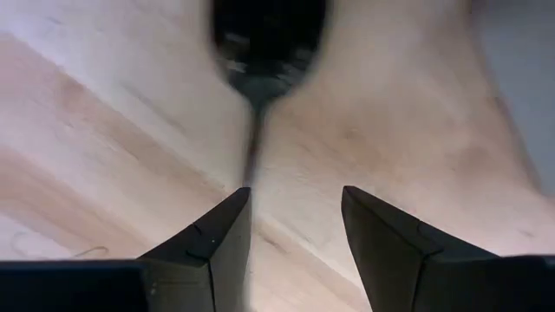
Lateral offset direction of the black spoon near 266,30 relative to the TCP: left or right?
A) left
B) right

A

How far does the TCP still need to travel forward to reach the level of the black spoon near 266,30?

1 in.

